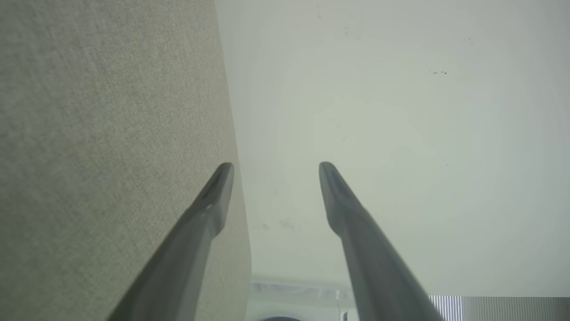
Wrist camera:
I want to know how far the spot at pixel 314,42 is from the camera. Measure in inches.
21.3 inches
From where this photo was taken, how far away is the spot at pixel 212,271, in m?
0.303 metres
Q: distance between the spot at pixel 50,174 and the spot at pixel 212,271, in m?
0.251 metres
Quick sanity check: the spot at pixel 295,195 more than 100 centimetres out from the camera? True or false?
false
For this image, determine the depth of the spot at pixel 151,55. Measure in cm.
17.1 centimetres
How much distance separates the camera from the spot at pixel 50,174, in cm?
10.7 centimetres
